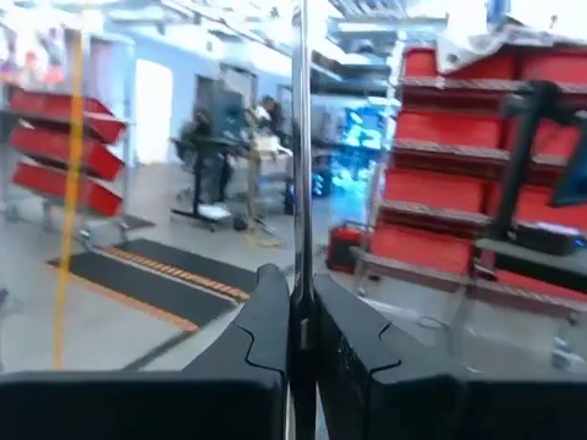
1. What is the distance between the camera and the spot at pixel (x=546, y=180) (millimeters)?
Roughly 1865 millimeters from the viewpoint.
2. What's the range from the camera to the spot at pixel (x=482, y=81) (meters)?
It's roughly 1.978 meters from the lens.
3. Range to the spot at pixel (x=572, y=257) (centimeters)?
About 96.2 centimeters from the camera.
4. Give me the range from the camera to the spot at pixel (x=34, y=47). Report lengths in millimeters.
It's about 2860 millimeters away.
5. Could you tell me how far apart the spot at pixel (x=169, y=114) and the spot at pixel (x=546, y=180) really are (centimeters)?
About 421.6 centimeters apart.
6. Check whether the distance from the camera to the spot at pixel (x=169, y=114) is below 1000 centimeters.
Yes
